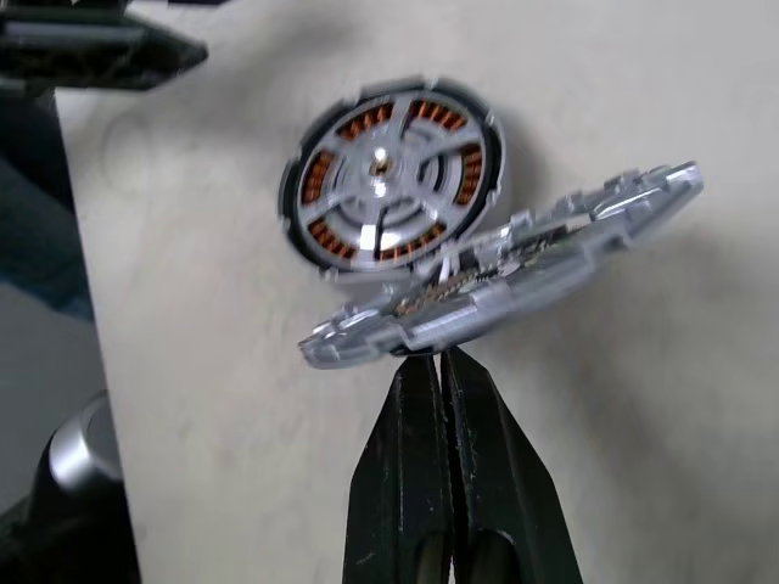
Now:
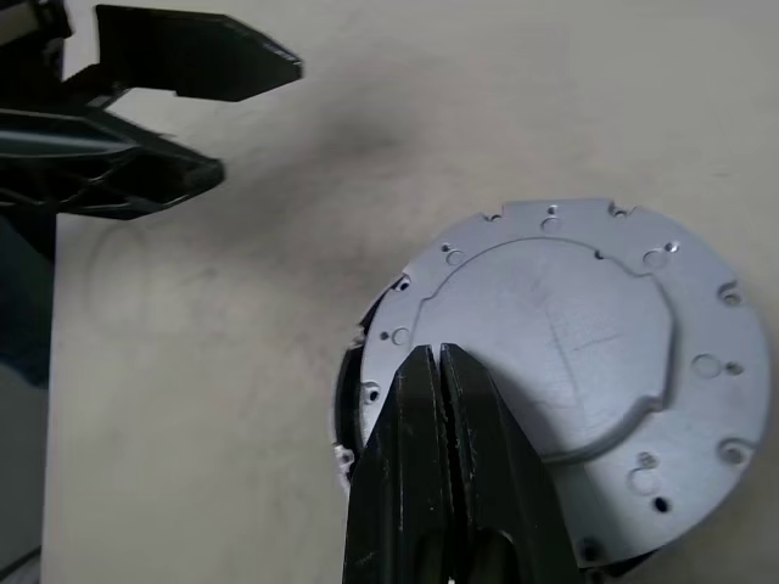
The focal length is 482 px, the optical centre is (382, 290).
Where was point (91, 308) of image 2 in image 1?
[106, 183]
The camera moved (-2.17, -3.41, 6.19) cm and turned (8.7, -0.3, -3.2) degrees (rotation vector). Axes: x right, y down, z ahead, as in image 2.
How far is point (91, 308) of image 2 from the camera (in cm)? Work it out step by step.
Same point in image 1: (106, 183)
Lens distortion: small
With the camera's turn undone = (106, 183) rotated by (-8.7, 0.3, 3.2) degrees = (120, 243)
Parallax in y = 243 - 308 = -65 px
Pixels from centre = 243 - 290 = -47 px
Depth = (focal length * move down - pixels from centre * move ahead) / parallax = (482 * (-3.41) - (-47) * 6.19) / (-65) = (-1643.62 - (-290.93)) / (-65) = -1352.69 / (-65) = 20.8 cm
